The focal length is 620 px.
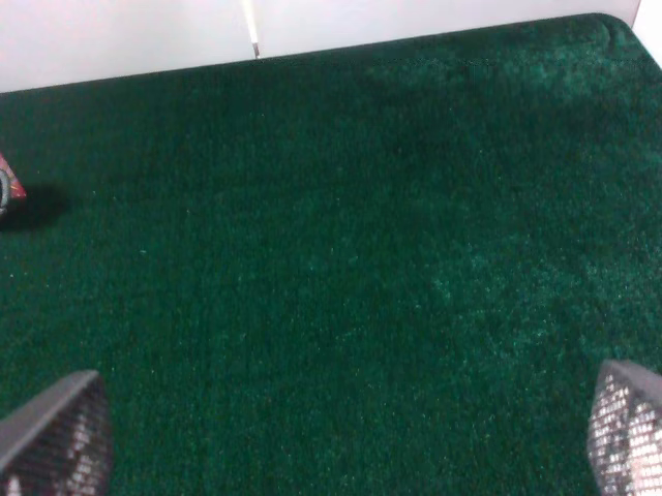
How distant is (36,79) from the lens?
666 millimetres

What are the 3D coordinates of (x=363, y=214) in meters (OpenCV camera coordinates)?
(0.029, -0.031, 0.507)

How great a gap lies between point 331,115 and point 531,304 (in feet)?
0.88

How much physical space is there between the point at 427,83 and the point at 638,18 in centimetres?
24.5

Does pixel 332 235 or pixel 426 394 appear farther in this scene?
pixel 332 235

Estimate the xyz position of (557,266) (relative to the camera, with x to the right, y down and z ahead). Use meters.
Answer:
(0.167, 0.010, 0.458)

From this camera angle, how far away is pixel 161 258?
0.50 metres

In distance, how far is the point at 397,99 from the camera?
60.0cm

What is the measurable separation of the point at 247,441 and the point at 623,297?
273 millimetres

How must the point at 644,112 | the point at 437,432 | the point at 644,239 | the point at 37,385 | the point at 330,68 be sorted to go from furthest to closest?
the point at 330,68 > the point at 644,112 > the point at 644,239 > the point at 37,385 > the point at 437,432

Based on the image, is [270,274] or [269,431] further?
[270,274]

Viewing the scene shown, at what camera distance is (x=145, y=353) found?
0.44 meters

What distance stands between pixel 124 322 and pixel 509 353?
0.896 ft

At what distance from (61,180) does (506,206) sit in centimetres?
38.9

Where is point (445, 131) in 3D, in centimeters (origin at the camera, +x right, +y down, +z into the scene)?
(10.5, -10.8, 56.3)

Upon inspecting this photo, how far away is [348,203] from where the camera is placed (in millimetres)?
517

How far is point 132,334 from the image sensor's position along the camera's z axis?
45.2 centimetres

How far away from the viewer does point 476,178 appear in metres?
0.52

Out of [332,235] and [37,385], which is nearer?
[37,385]

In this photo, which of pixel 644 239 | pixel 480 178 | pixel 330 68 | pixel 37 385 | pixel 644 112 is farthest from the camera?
pixel 330 68

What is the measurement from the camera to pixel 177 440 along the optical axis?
1.301ft

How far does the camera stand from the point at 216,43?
0.66m

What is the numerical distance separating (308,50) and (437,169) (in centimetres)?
23.2
